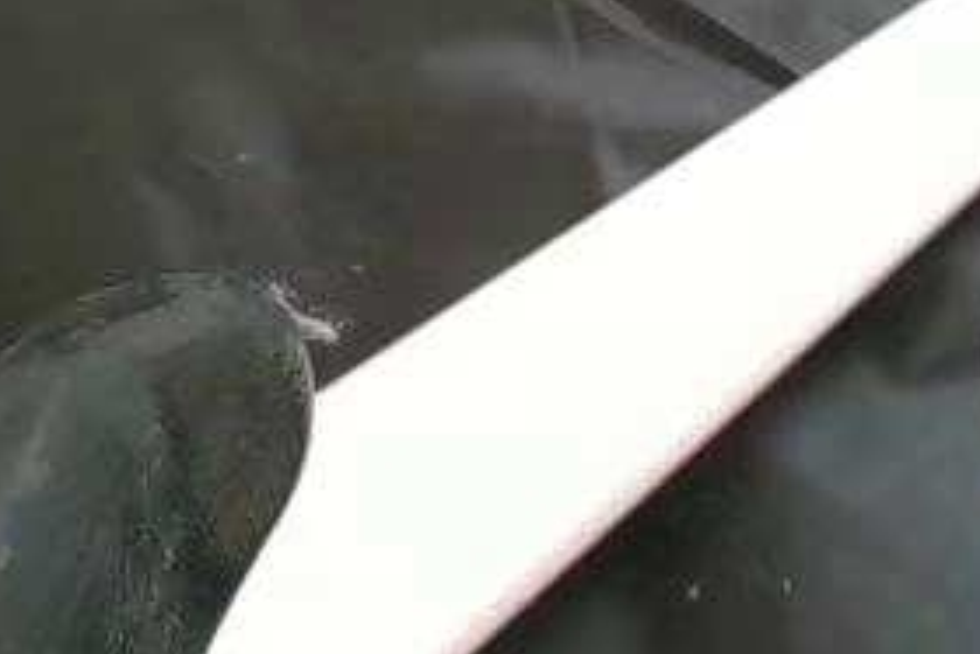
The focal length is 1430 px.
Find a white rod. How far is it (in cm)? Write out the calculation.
Position in the image: (806, 180)
Opposite edges: (591, 218), (753, 397)
Apparent size = sqrt((753 - 591)^2 + (397 - 218)^2) = 241 px
Physical size ≈ 3.5 cm
Depth = focal length * physical size / apparent size = 1430 * 3.5 / 241 = 20.8 cm
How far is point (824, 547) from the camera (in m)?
0.195
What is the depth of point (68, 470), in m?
0.068
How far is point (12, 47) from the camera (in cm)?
24.1
